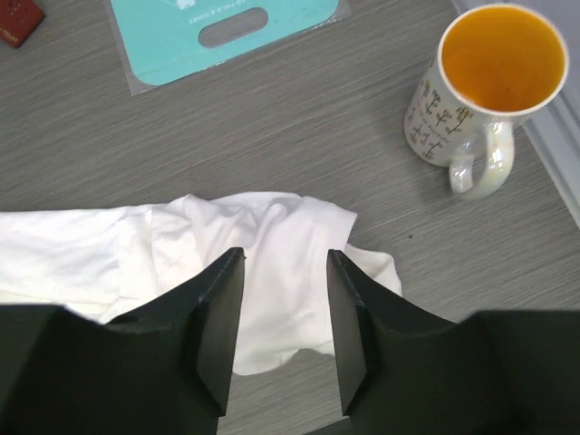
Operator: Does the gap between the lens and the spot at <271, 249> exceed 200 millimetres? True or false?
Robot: True.
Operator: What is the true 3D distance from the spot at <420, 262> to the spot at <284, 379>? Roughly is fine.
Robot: Around 169 millimetres.
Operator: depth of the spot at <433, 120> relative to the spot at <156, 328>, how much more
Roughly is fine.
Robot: Around 221 millimetres.
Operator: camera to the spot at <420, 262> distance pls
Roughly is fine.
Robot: Around 337 millimetres.
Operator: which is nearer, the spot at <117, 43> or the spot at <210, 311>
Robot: The spot at <210, 311>.
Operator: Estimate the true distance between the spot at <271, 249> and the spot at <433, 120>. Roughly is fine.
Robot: Around 167 millimetres.
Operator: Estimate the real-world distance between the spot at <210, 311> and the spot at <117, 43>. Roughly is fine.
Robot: Around 435 millimetres.
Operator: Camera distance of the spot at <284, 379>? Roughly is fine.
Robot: Around 330 millimetres.
